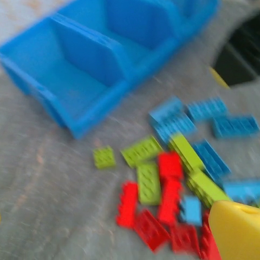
### Planning a pinch grasp: is the red brick at (147, 216) narrower than the 0.015m finger gap?
no

### At what distance from the camera does the red brick at (147, 216) appear (m)? Just the number.
0.303

